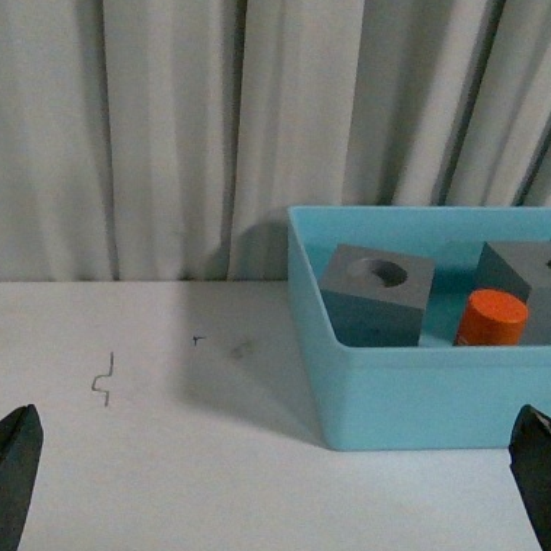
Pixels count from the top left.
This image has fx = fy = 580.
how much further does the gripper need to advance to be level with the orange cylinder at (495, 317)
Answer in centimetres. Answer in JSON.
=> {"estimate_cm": 30.3}
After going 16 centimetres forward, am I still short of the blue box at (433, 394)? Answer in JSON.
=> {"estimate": true}
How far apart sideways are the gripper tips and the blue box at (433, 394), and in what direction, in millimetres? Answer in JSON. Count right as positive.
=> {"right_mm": 145}
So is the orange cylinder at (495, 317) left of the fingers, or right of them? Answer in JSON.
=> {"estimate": "right"}
